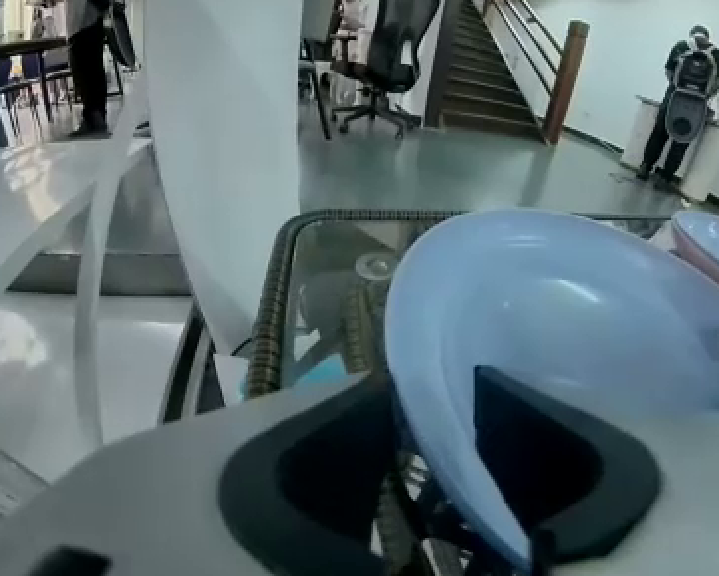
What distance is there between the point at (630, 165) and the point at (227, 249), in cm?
About 348.4 centimeters
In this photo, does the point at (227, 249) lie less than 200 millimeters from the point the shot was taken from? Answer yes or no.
No
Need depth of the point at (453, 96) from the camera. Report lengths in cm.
About 230.8 centimeters
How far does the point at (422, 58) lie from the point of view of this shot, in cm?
About 180.9 centimeters
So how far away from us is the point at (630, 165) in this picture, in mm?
About 2066 millimeters
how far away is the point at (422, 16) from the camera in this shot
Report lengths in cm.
About 137.1 centimeters
